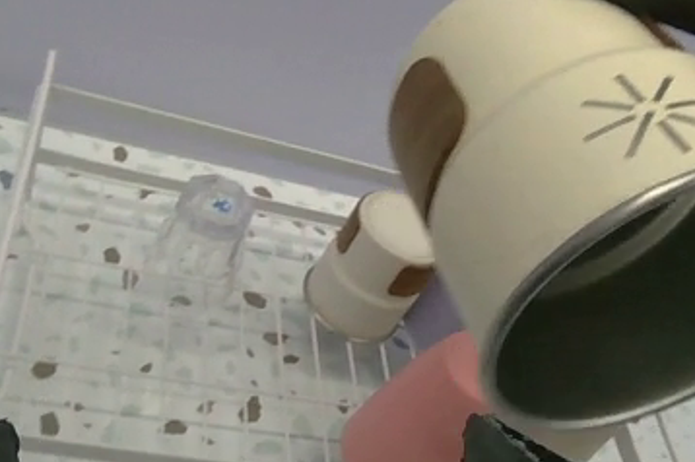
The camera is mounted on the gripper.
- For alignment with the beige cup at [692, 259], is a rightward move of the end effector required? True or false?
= True.
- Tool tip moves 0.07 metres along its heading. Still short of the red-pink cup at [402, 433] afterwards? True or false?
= True.
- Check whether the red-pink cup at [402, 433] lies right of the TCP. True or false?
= True.
